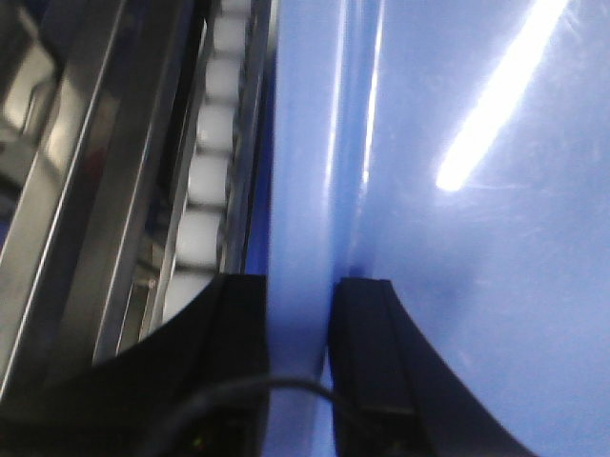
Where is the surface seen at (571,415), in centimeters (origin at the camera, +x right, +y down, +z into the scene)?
(9.5, 7.1, 16.2)

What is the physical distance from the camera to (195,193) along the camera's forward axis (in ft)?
0.908

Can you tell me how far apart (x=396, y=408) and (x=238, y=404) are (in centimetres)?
2.3

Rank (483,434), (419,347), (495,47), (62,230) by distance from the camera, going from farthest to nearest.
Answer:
(62,230), (495,47), (419,347), (483,434)

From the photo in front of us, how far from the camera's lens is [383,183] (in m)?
0.139

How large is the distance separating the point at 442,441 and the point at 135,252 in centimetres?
22.2

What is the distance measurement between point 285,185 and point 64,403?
5.4 centimetres

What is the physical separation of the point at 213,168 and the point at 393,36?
165mm

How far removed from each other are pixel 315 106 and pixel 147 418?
0.062 meters

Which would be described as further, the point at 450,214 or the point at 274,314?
the point at 450,214

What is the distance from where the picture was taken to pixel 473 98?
13.9 centimetres

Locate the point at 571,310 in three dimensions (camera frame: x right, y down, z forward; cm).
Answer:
(8.8, 3.3, 15.1)

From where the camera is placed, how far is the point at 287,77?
0.304 feet

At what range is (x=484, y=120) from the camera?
0.138 meters

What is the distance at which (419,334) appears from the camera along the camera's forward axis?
0.295ft

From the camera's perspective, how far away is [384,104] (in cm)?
14.3

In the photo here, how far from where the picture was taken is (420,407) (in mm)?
69

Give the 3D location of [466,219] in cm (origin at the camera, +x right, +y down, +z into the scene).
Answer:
(5.1, 0.4, 14.1)

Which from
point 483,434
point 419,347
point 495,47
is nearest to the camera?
point 483,434

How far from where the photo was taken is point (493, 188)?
138 millimetres

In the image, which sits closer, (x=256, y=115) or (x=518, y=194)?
(x=518, y=194)

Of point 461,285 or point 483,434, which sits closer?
point 483,434

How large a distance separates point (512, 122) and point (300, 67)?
75 millimetres
